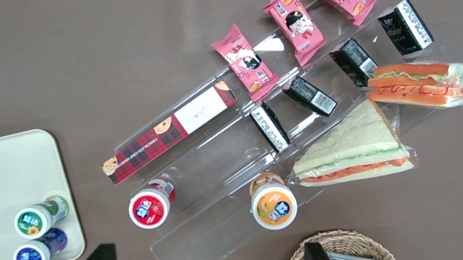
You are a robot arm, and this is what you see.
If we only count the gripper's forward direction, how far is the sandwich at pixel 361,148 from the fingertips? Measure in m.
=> 0.225 meters
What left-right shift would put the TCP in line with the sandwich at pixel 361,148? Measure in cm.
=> right by 15.9 centimeters
